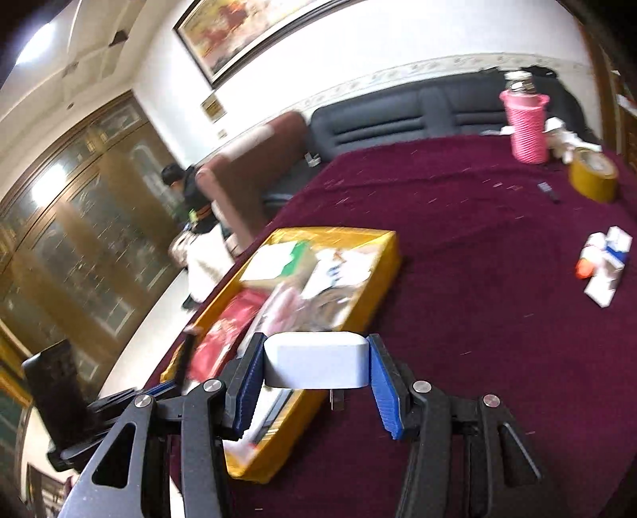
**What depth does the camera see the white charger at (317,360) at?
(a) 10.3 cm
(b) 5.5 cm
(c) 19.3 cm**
(a)

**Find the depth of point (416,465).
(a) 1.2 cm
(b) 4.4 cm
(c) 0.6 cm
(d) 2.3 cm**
(b)

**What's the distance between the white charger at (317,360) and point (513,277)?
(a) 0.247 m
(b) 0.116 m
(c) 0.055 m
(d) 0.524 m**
(a)

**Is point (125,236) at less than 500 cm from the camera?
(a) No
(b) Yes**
(b)

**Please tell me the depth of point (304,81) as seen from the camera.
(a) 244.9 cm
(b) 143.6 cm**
(b)

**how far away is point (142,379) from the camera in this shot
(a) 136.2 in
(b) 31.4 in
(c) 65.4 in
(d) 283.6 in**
(c)

